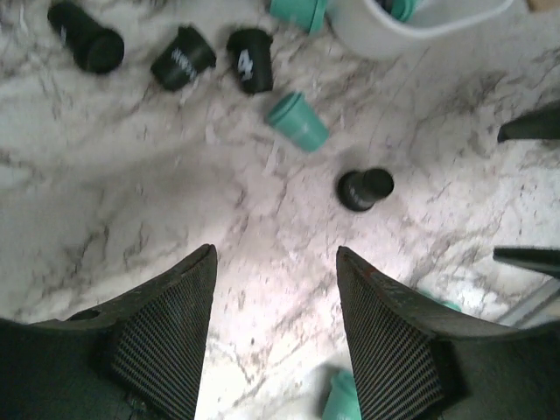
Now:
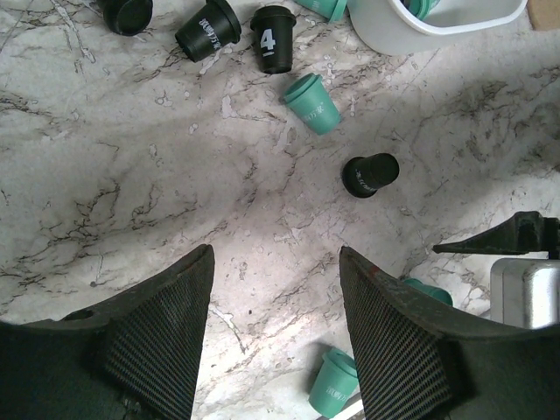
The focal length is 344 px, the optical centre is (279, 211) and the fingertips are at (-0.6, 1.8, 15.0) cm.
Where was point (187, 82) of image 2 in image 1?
[168, 114]
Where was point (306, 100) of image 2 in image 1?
[291, 119]
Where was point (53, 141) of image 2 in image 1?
[39, 190]
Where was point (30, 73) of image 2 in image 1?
[9, 126]
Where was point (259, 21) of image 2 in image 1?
[234, 45]
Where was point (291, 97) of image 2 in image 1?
[276, 118]
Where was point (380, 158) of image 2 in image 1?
[371, 174]
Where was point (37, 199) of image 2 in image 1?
[27, 250]
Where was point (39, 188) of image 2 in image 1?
[29, 239]
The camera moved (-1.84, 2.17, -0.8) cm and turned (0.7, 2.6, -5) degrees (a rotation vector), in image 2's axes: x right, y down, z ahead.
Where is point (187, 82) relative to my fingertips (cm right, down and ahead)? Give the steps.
Same point in image 1: (168, 114)
Lens distortion: small
Without the rotation = (168, 114) rotated by (-0.7, -2.6, 5) degrees = (160, 107)
Disparity in x = 160 − 187 = -27 px
Pixels from centre = 160 − 279 = -119 px
Depth = (focal length × move right − pixels from centre × move ahead) ÷ disparity = (344 × (-1.84) − (-119) × (-0.8)) ÷ (-27) = (-632.96 − 95.2) ÷ (-27) = -728.16 ÷ (-27) = 27.0 cm
Right of the camera = (x − centre x) × depth ÷ focal length = (187 − 279) × 27.0 ÷ 344 = -7.2 cm
Down from the camera = (y − centre y) × depth ÷ focal length = (82 − 211) × 27.0 ÷ 344 = -10.1 cm
Offset = (right, down, depth) − fingertips = (-7.2, -10.1, 27.0) − (-0.6, 1.8, 15.0) = (-6.6, -11.9, 12.0) cm
Between the fingers? no
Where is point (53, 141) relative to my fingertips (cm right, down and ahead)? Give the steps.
Same point in image 1: (39, 190)
Lens distortion: small
Without the rotation = (39, 190) rotated by (-0.7, -2.6, 5) degrees = (18, 171)
Disparity in x = 18 − 53 = -35 px
Pixels from centre = 18 − 279 = -261 px
Depth = (focal length × move right − pixels from centre × move ahead) ÷ disparity = (344 × (-1.84) − (-261) × (-0.8)) ÷ (-35) = (-632.96 − 208.8) ÷ (-35) = -841.76 ÷ (-35) = 24.1 cm
Right of the camera ≈ -16.1 cm
Down from the camera ≈ -5.0 cm
Offset = (right, down, depth) − fingertips = (-16.1, -5.0, 24.1) − (-0.6, 1.8, 15.0) = (-15.5, -6.8, 9.1) cm
Between the fingers? no
